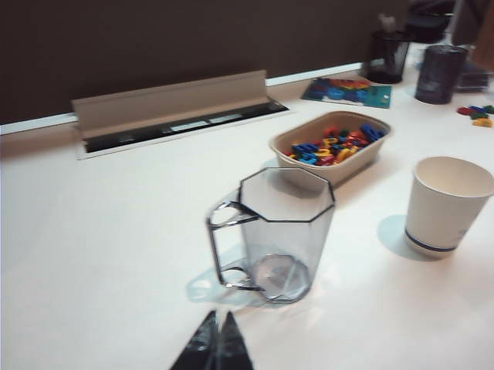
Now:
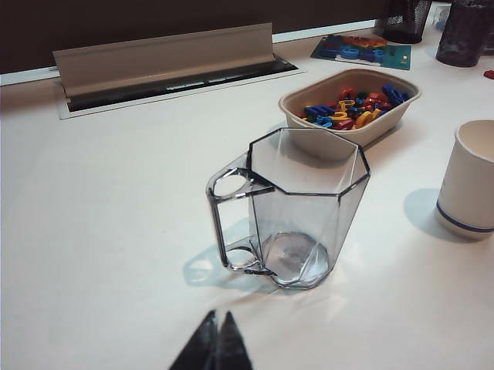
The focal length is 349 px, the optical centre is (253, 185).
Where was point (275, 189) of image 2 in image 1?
[259, 217]
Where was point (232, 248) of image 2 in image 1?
[227, 269]
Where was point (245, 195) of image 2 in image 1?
[236, 223]
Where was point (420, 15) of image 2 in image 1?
[399, 58]
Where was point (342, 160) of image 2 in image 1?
[319, 192]
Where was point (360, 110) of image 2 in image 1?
[341, 147]
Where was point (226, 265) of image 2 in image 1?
[222, 283]
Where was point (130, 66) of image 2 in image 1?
[139, 111]
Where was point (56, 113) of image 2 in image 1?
[74, 154]
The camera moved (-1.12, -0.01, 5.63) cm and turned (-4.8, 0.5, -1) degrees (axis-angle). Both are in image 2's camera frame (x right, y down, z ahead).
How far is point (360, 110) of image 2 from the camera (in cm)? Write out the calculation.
Match in image 1: (341, 147)
Lens distortion: small
Without the rotation = (341, 147) rotated by (4.8, -0.5, 1) degrees = (340, 119)
Shift in x = 340 - 360 = -20 px
Pixels from centre = 340 - 253 = 87 px
Depth = (focal length × move right - pixels from centre × move ahead) / shift = (349 × (-1.12) - 87 × 5.63) / (-20) = (-390.88 - 489.81) / (-20) = -880.69 / (-20) = 44.0 cm
